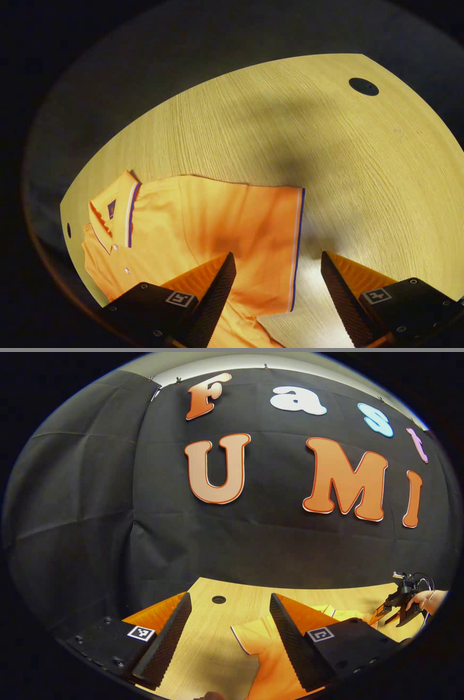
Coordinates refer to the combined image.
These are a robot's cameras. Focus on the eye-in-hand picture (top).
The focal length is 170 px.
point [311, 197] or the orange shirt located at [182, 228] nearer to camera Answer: point [311, 197]
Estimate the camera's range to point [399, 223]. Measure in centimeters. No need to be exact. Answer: 11
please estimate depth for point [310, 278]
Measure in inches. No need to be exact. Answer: 5
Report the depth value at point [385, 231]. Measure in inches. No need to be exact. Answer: 4
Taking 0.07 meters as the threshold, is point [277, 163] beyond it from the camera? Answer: Yes
